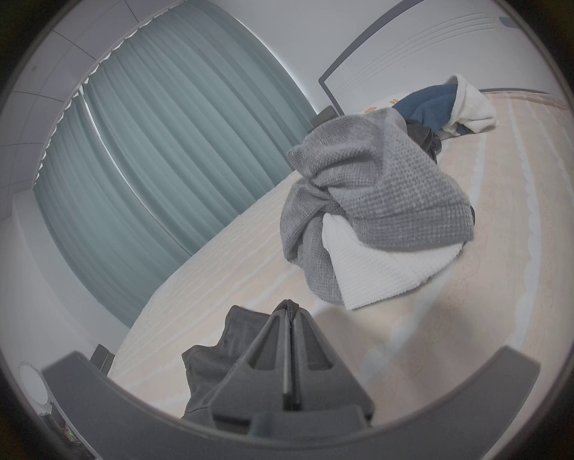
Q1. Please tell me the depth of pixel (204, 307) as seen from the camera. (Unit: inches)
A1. roughly 11 inches

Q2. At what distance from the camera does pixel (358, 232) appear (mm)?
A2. roughly 109 millimeters

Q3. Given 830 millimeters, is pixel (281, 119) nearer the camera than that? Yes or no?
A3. no

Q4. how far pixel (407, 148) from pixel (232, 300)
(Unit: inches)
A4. roughly 12 inches

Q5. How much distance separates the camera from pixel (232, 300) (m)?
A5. roughly 0.24 meters

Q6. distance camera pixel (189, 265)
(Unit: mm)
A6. roughly 783 millimeters

